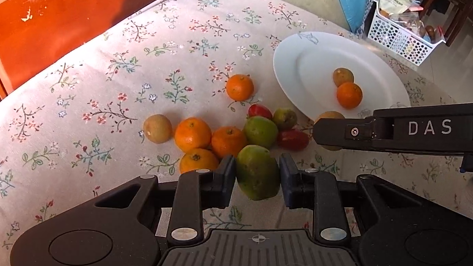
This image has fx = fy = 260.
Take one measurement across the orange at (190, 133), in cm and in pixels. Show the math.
Real size ≈ 3.3 cm
Edges: (174, 138), (210, 129)
Size in the image = √((210 - 174)² + (138 - 129)²) = 37 px
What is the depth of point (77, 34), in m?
0.280
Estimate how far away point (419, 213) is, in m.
0.062
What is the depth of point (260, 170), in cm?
13.0
